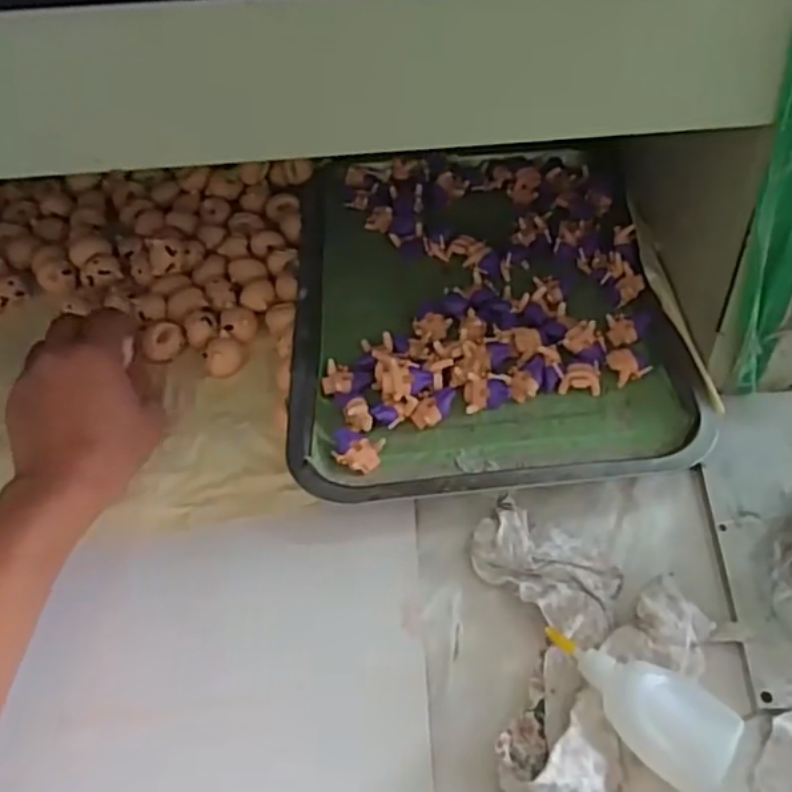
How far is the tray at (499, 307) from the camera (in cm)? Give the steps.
Opposite edges: (288, 390), (716, 393)
Real size ≈ 31.0 cm
Size in pixels = √((716 - 288)² + (393 - 390)²) = 428 px
Focal length ≈ 770 px
Depth = focal length · real size / size in pixels = 770 · 31.0 / 428 = 55.8 cm
